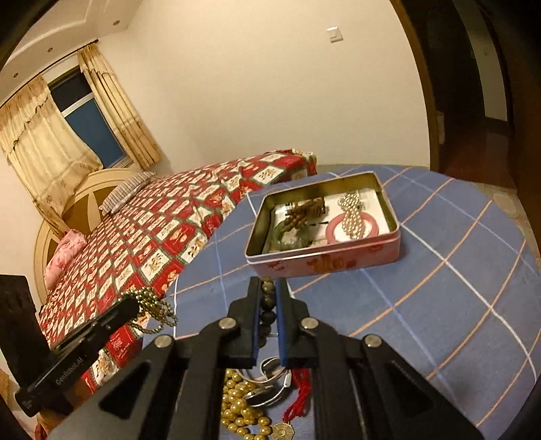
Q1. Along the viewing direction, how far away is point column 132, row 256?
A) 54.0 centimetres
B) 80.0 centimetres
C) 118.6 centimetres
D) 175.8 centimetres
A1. A

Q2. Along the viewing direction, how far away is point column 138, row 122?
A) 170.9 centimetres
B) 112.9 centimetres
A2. A

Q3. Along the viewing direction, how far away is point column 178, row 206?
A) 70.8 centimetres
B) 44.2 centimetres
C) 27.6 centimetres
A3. A

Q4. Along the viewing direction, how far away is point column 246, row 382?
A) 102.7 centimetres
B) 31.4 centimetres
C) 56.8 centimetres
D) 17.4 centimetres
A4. D

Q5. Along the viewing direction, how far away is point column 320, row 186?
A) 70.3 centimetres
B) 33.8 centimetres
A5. B

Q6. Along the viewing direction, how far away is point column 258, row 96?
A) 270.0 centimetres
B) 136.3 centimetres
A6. B

